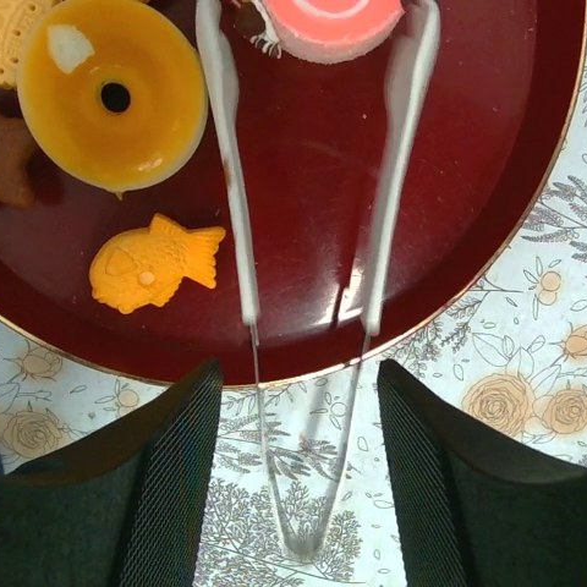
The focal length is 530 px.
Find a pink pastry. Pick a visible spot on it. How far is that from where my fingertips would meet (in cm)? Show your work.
Where the fingertips would meet: at (301, 365), depth ≈ 14.9 cm
Pink pastry: at (330, 31), depth ≈ 19.3 cm
Ahead = object depth − fingertip depth = 19.3 − 14.9 = 4.4 cm
Right of the fingertips ≈ 1.0 cm
Down from the fingertips ≈ -11.7 cm
Straight-line distance = √(ahead² + right² + down²) = √(4.4² + 1.0² + (-11.7)²) = 12.5 cm
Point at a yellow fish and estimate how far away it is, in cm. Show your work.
Position in the image: (153, 256)
Edge pixels: (91, 284), (222, 237)
Size in pixels = √((222 − 91)² + (284 − 237)²) = 139 px
Actual size ≈ 6.0 cm
Depth = focal length × actual size / size in pixels = 530 × 6.0 / 139 = 22.9 cm
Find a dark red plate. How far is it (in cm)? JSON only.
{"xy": [14, 256], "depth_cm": 23.8}
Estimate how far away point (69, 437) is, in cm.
26.5
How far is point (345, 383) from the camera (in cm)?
26.9
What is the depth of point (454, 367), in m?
0.272
